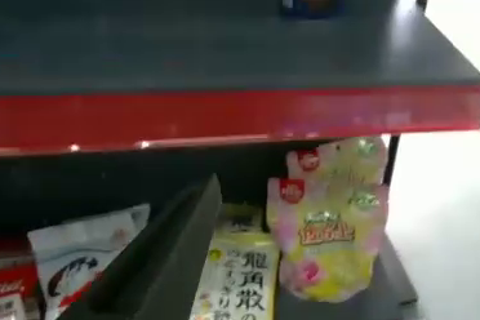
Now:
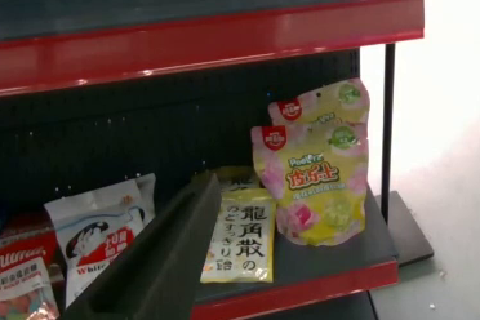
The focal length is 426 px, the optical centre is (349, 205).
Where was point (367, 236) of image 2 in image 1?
[370, 296]
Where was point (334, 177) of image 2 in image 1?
[349, 237]
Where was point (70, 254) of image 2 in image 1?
[52, 293]
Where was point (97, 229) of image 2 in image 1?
[85, 265]
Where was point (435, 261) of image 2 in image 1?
[418, 307]
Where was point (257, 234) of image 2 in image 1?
[258, 284]
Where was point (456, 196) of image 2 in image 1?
[442, 241]
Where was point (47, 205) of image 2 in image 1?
[29, 234]
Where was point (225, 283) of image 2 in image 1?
out of view
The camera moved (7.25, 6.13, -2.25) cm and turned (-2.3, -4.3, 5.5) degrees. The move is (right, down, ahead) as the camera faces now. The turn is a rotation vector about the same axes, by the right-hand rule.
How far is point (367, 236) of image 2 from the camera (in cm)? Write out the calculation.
Match in image 1: (370, 296)
Lens distortion: small
With the camera's turn undone = (370, 296) rotated by (2.3, 4.3, -5.5) degrees = (410, 275)
Disparity in x = 410 - 367 = 43 px
Pixels from centre = 410 - 349 = 61 px
Depth = (focal length * move right - pixels from centre * move ahead) / disparity = (426 * 7.25 - 61 * (-2.25)) / 43 = (3088.5 - (-137.25)) / 43 = 3225.75 / 43 = 75.0 cm
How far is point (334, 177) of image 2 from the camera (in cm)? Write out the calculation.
Match in image 1: (349, 237)
Lens distortion: small
With the camera's turn undone = (349, 237) rotated by (2.3, 4.3, -5.5) degrees = (383, 218)
Disparity in x = 383 - 334 = 49 px
Pixels from centre = 383 - 349 = 34 px
Depth = (focal length * move right - pixels from centre * move ahead) / disparity = (426 * 7.25 - 34 * (-2.25)) / 49 = (3088.5 - (-76.5)) / 49 = 3165 / 49 = 64.6 cm
